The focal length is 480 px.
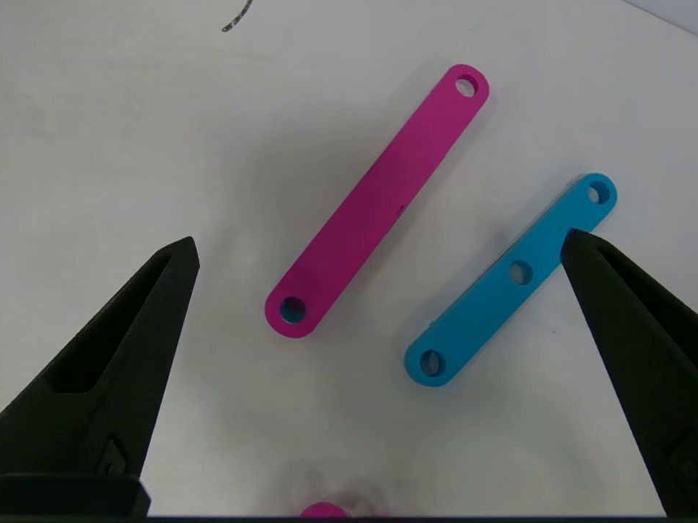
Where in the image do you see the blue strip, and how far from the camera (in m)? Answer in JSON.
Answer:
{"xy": [512, 279], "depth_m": 0.189}

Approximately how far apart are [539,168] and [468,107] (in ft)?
0.141

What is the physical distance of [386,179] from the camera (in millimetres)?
177

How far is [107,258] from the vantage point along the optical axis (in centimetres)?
16.7

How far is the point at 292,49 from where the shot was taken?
19.3 cm

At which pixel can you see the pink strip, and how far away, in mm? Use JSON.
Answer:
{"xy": [376, 199], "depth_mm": 175}

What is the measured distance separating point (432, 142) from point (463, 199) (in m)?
0.028

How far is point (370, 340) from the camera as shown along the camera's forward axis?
178mm

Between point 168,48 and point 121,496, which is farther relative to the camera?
point 168,48

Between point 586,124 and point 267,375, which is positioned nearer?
point 267,375

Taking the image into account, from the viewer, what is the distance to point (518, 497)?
0.177 metres

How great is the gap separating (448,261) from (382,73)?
0.083m

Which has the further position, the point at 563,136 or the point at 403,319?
the point at 563,136

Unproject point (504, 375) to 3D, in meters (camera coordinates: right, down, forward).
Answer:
(0.061, 0.044, 0.184)

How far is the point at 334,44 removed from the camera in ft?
0.647

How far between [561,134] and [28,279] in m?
0.218

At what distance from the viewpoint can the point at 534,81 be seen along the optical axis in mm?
211

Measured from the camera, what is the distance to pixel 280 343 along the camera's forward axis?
0.172 metres

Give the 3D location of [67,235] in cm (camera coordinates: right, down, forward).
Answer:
(-9.9, -0.9, 16.6)
